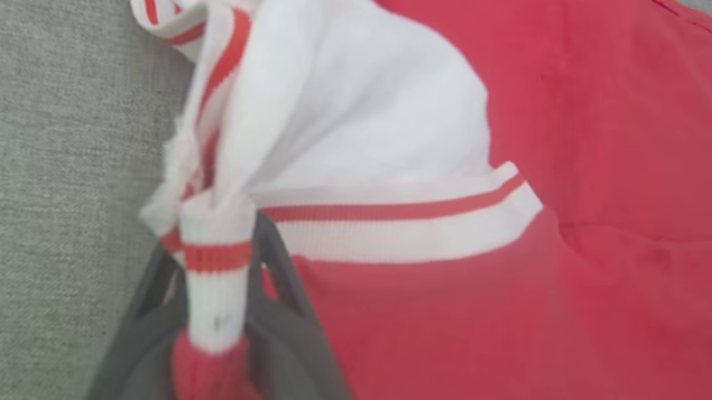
Question: What's the distance from my viewpoint to the spot at pixel (x=413, y=161), in inches?
Answer: 5.3 inches

Question: Is the spot at pixel (x=128, y=186) in excess of 4 inches from the lens? (yes/no)
Answer: yes

Question: Please verify whether the lens is less than 2 inches from the spot at pixel (x=29, y=341). (yes/no)
Answer: no

Question: As seen in the photo, which lies farther from the camera: the spot at pixel (x=65, y=84) or the spot at pixel (x=160, y=338)?
Answer: the spot at pixel (x=65, y=84)

Question: Can you tell if the spot at pixel (x=478, y=142) is more than 7.7 inches away from the camera? (yes/no)
Answer: no

Question: The spot at pixel (x=349, y=196) — depth, in inches?
Answer: 5.1 inches

Question: I want to know how far the spot at pixel (x=29, y=341) is from the spot at pixel (x=413, y=161). Measure in inches.
Answer: 4.2 inches

Question: Let me check the distance from the spot at pixel (x=349, y=196) to the spot at pixel (x=128, y=186). Measure in inches.
Answer: 2.7 inches

